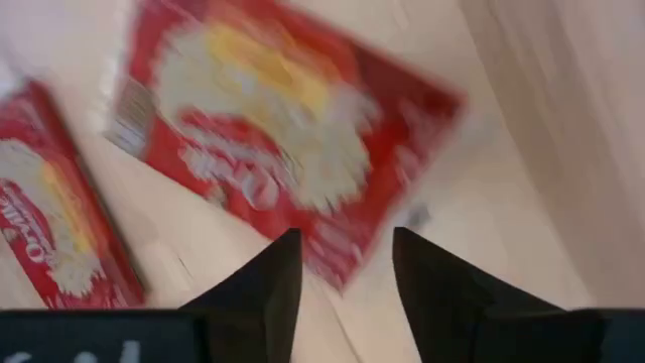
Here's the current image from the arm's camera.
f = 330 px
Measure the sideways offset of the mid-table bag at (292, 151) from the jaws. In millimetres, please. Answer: 24 millimetres left.
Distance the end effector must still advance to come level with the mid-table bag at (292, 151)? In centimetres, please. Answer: 5.4 centimetres.
